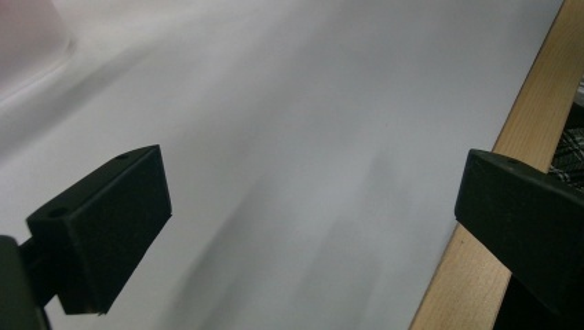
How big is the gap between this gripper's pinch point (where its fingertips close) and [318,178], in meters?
0.023

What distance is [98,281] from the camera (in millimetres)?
61

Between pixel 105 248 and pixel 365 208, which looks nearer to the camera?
pixel 105 248

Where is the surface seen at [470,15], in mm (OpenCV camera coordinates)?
(117, -97, 193)

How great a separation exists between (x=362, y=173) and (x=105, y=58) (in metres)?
0.161

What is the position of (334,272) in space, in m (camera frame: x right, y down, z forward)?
(0.017, 0.042, 0.115)

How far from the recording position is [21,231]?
0.368 feet

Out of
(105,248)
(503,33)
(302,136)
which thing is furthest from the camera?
(503,33)

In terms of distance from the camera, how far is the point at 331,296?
0.365 feet

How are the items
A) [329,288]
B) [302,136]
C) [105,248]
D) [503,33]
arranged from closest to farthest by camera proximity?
[105,248] → [329,288] → [302,136] → [503,33]

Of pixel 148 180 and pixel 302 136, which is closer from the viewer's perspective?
pixel 148 180

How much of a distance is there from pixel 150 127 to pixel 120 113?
2.0cm

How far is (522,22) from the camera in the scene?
190mm

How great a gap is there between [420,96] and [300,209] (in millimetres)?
92

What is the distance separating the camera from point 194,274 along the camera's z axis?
0.115 m

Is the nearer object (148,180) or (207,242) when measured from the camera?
(148,180)

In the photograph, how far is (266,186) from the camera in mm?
134

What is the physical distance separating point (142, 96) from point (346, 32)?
0.126 m

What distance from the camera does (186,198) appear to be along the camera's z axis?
0.131 m

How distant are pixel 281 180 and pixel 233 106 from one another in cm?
5.0

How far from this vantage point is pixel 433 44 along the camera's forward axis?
0.180m

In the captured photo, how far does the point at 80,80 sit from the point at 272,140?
116 millimetres

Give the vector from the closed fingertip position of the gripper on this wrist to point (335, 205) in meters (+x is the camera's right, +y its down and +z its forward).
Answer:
(0.009, 0.011, 0.017)

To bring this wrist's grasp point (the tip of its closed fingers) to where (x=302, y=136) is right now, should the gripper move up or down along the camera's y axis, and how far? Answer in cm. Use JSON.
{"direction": "up", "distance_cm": 2.0}

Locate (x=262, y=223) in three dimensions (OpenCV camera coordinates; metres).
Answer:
(-0.012, 0.025, 0.125)

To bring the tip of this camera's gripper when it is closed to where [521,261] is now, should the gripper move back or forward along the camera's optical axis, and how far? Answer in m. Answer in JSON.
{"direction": "back", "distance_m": 0.047}

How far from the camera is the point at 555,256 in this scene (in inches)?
2.33
